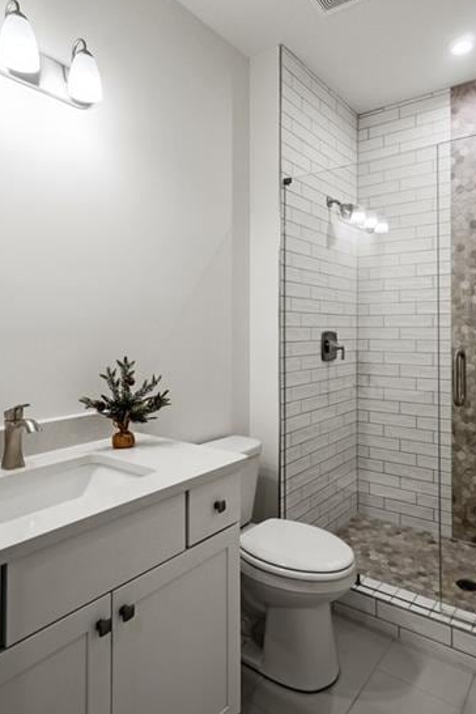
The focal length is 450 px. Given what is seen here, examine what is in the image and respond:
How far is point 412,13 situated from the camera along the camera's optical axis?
73.1 inches

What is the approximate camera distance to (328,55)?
2.20 metres

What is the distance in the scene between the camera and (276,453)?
88.5 inches

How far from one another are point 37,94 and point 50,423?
3.41 ft

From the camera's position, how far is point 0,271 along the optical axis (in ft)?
4.44

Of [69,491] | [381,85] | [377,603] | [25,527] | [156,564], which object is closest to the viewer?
[25,527]

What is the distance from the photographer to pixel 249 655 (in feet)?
6.08

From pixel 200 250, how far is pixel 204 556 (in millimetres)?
1257

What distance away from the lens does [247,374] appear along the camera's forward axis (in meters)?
2.32

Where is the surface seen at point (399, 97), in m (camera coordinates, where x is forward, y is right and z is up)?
(2.59, 1.00, 1.60)

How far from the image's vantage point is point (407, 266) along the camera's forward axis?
7.58 feet

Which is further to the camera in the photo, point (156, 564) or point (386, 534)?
point (386, 534)

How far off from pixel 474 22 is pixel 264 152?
112 cm

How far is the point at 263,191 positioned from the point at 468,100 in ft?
4.45

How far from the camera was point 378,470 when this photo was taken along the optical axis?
2.57 m

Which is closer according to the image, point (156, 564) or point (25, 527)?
point (25, 527)

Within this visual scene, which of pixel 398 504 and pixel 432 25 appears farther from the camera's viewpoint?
pixel 398 504

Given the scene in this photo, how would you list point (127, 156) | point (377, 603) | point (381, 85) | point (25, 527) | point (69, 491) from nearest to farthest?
point (25, 527)
point (69, 491)
point (127, 156)
point (377, 603)
point (381, 85)

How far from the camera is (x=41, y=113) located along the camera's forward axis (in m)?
1.41

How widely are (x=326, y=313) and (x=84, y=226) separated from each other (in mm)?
1358

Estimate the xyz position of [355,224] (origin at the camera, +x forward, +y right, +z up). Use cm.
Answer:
(243, 66, 75)

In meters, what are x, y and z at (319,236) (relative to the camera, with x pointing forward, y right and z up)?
(2.39, 0.45, 0.66)

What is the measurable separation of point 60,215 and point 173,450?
859 millimetres
